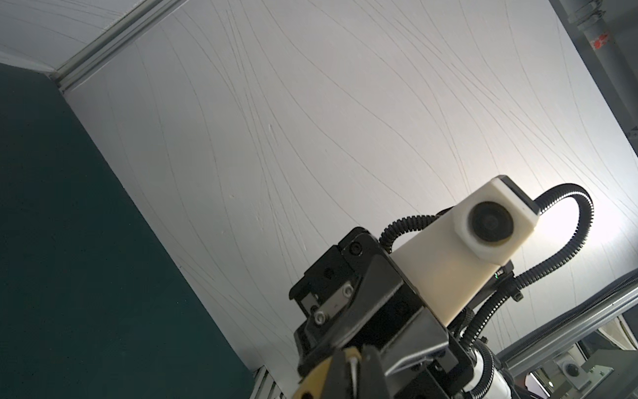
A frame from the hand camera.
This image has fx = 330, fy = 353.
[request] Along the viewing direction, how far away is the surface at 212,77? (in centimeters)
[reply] 72.9 cm
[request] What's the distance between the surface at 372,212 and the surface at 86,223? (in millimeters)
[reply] 516 mm
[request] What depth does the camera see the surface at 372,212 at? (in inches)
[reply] 28.4 in
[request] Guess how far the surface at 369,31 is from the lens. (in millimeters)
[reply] 679 mm
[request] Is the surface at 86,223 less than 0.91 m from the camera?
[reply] Yes
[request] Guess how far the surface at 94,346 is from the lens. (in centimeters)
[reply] 48.8 cm
